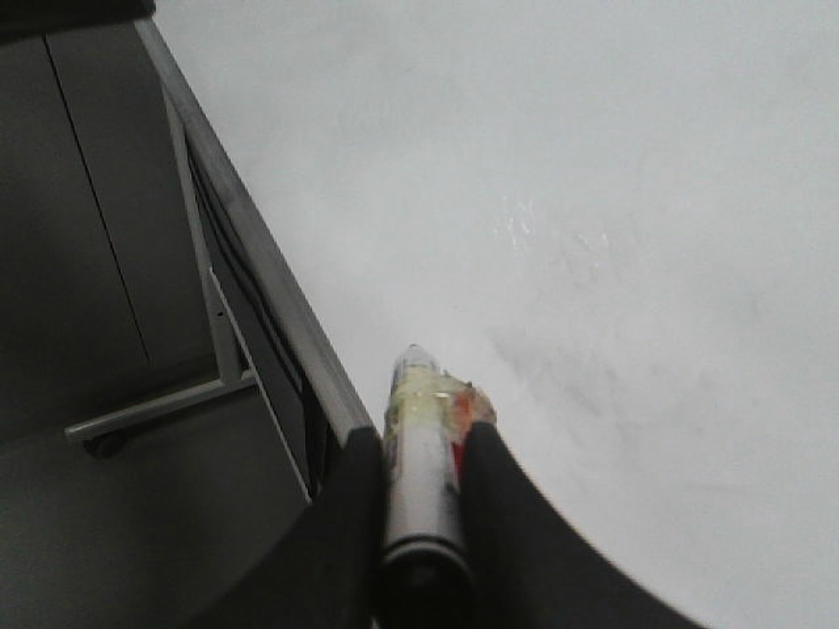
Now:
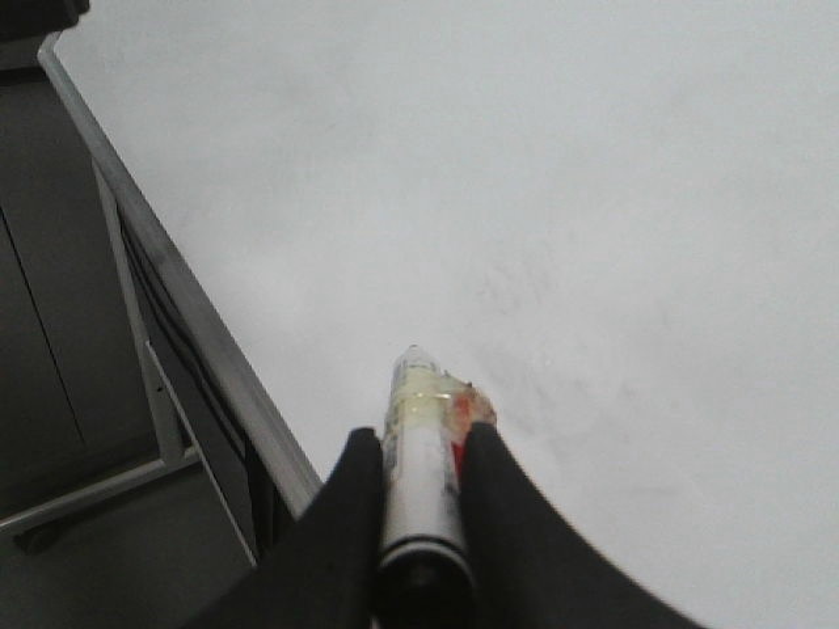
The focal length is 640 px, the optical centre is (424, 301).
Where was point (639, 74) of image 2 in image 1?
[749, 29]
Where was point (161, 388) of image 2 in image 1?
[222, 313]
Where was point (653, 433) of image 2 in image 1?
[727, 421]
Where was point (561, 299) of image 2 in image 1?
[640, 272]
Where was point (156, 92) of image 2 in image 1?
[228, 21]
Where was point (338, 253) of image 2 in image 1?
[406, 205]
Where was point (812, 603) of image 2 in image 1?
out of view
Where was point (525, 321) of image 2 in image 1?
[598, 292]
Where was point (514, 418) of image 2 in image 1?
[579, 391]
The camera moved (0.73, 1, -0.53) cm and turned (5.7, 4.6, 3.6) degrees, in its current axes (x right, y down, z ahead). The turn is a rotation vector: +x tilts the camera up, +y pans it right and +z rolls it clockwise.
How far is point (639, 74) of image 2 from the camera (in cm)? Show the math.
Same point in image 1: (749, 29)
Lens distortion: small
Corrected for the turn = (749, 29) rotated by (-5.7, -4.6, -3.6) degrees = (662, 93)
Shift in x = 662 − 639 = 23 px
Pixels from centre = 662 − 424 = 238 px
Depth = (focal length × move right − pixels from centre × move ahead) ÷ shift = (640 × 0.73 − 238 × (-0.53)) ÷ 23 = (467.2 − (-126.14)) ÷ 23 = 593.34 ÷ 23 = 25.8 cm
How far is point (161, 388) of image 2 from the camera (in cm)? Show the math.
Same point in image 1: (222, 313)
Lens distortion: small
Corrected for the turn = (222, 313) rotated by (-5.7, -4.6, -3.6) degrees = (165, 393)
Shift in y = 393 − 388 = 5 px, too small to triangulate
Depth by eye ≈ 110.8 cm
